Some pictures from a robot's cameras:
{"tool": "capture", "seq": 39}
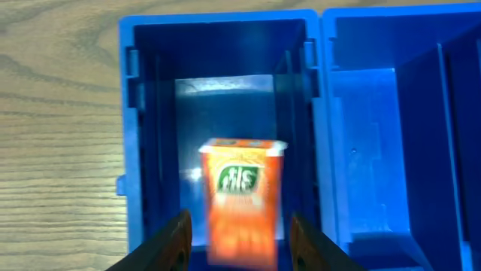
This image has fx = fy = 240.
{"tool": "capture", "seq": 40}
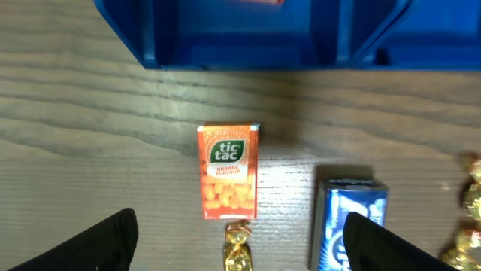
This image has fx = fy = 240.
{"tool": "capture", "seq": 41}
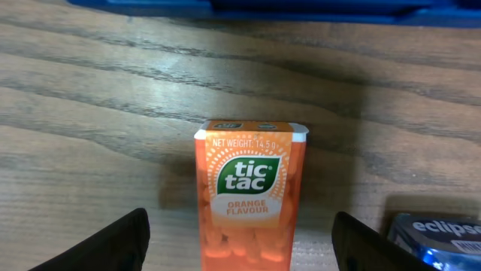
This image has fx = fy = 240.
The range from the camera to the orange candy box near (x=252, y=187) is 8.7 centimeters.
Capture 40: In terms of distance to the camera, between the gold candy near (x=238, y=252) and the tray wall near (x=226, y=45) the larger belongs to the gold candy.
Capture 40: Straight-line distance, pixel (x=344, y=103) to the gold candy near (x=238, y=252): 12.5 centimeters.
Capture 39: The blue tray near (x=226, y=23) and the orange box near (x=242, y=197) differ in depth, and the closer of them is the blue tray.
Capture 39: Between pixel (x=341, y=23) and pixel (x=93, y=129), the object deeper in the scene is pixel (x=93, y=129).
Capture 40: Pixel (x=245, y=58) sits 12.7 centimeters from the camera.
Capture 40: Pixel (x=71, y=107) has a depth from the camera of 16.4 centimeters.
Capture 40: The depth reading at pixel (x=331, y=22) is 11.7 centimeters.
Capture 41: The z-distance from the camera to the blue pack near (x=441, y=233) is 9.3 centimeters.
